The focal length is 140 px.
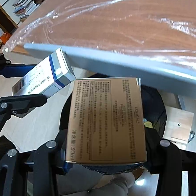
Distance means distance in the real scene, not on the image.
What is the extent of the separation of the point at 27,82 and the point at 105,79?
116mm

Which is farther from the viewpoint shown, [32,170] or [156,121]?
[156,121]

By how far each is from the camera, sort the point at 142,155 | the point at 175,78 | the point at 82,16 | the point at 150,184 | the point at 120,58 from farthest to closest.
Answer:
the point at 150,184, the point at 82,16, the point at 120,58, the point at 175,78, the point at 142,155

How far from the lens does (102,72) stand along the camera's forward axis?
173mm

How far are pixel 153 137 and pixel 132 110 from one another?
2.3cm

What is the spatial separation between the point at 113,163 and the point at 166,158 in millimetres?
29

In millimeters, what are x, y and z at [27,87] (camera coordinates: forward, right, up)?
(153, -89, 11)

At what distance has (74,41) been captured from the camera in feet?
0.662

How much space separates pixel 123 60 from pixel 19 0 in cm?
179.2

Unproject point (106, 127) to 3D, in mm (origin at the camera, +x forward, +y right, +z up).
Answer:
(76, 5, -17)

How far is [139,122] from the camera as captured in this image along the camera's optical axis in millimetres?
75

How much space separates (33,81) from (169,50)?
16.8cm

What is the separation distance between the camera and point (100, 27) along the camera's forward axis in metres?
0.196

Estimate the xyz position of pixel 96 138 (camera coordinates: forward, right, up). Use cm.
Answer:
(7.3, -0.1, -2.2)

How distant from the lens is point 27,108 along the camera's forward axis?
13.1cm

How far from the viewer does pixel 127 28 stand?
17.5 centimetres

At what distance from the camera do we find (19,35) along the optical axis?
304mm

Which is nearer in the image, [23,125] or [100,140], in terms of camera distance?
[100,140]

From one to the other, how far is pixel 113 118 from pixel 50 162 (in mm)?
45

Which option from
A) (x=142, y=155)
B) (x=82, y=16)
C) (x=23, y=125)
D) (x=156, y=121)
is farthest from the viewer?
(x=23, y=125)

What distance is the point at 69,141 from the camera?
7.4cm

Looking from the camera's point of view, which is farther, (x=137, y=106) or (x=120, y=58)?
(x=120, y=58)

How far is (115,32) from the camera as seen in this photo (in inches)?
7.10
